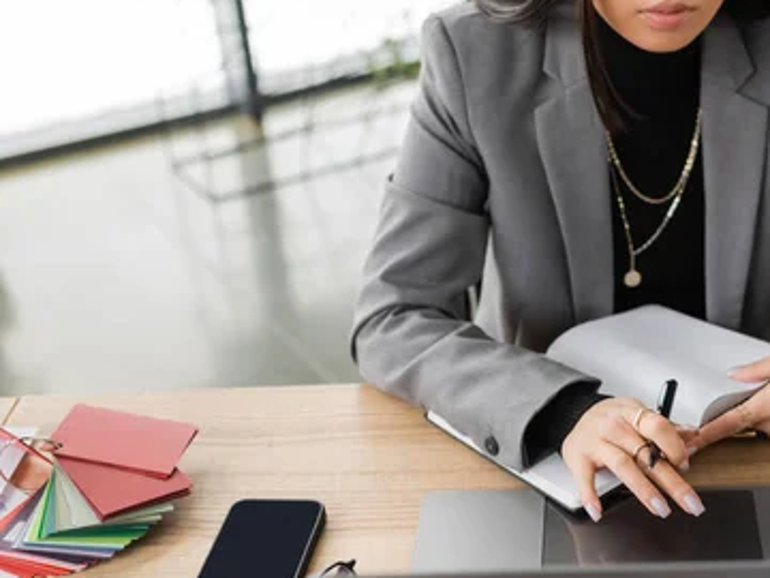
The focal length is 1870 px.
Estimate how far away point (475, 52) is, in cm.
125.8
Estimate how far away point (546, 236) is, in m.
1.305
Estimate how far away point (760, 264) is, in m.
1.359
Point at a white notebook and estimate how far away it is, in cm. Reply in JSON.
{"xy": [642, 375], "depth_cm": 114.6}
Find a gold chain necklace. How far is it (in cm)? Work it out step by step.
Position in the image: (649, 200)
Edges: (625, 285), (696, 112)
Span in pixels = √((696 − 625)² + (285 − 112)²) = 187 px
Actual span ≈ 13.7 cm
Distance from the camera = focal length × actual span / span in pixels = 1870 × 13.7 / 187 = 137.0 cm
